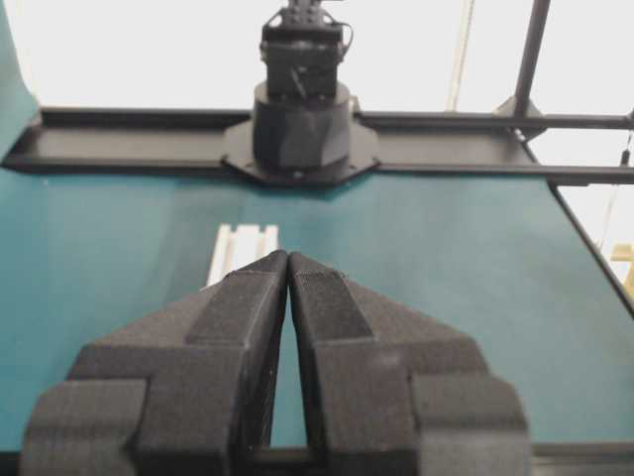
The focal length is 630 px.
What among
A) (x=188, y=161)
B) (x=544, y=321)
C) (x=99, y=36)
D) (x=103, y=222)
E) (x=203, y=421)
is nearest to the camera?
(x=203, y=421)

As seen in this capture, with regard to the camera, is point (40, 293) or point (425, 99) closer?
point (40, 293)

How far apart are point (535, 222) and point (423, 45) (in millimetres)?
466

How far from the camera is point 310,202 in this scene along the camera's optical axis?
2.488 ft

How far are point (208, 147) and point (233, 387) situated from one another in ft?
2.618

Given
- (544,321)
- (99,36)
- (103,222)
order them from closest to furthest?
(544,321)
(103,222)
(99,36)

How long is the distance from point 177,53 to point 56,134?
10.20 inches

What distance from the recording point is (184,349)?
95mm

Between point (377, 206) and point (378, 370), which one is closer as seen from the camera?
point (378, 370)

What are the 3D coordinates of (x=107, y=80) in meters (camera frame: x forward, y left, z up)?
(1.061, 0.334, 0.258)

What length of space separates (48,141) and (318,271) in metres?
0.828

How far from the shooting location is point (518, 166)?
2.717 ft

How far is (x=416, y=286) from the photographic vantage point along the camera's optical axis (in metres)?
0.621

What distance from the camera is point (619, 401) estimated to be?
0.502 m

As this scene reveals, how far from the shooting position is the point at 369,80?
110.3cm

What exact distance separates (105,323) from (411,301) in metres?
0.280

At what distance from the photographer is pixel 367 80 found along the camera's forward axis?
3.618 ft

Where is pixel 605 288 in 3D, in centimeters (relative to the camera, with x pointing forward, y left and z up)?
(62.5, -29.9, -5.4)

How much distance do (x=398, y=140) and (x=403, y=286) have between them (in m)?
0.350

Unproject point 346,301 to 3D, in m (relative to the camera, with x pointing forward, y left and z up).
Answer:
(0.117, -0.008, -0.013)

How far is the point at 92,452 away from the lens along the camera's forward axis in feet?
0.239

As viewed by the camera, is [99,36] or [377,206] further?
[99,36]

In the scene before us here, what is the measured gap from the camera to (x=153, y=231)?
684 millimetres
